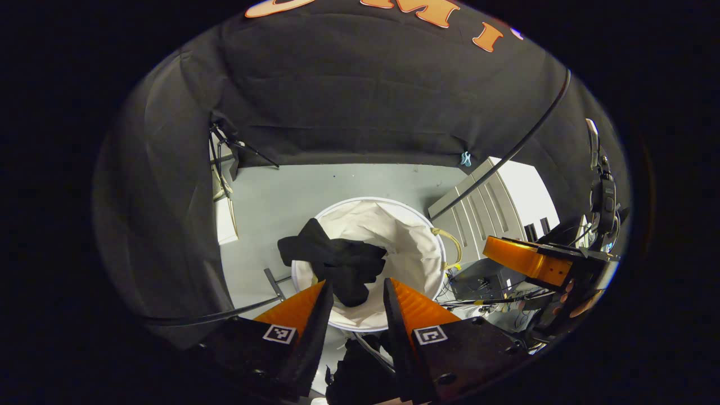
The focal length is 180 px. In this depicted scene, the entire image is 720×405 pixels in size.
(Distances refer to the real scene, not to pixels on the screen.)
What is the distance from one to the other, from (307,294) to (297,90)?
759 millimetres

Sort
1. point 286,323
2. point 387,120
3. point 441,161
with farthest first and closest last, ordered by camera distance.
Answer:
point 441,161
point 387,120
point 286,323

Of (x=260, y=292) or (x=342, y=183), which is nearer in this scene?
(x=260, y=292)

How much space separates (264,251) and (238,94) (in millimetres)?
766

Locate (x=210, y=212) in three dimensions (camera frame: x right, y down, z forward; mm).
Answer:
(-657, 41, 594)

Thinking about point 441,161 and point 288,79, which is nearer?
point 288,79

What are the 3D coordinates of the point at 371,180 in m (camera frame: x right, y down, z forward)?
(0.072, -0.157, 1.022)

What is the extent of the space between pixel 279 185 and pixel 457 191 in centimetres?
87.9

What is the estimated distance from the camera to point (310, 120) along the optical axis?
2.366 feet

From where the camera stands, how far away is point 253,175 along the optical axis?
0.846 m

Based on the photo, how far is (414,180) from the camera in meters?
1.113

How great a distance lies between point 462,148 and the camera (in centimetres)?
102.4

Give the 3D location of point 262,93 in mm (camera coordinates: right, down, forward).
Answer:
(-385, -503, 511)

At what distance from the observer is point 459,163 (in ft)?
3.961

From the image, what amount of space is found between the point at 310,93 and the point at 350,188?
58.2 centimetres

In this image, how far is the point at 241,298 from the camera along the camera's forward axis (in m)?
0.518

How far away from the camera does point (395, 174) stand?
1093 millimetres

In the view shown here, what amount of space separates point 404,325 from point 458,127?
109.8cm

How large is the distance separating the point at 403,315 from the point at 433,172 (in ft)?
4.136

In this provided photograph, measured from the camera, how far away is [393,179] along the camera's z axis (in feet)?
3.510

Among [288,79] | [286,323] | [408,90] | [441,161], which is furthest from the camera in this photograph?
[441,161]

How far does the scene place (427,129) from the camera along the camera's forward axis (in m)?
0.866
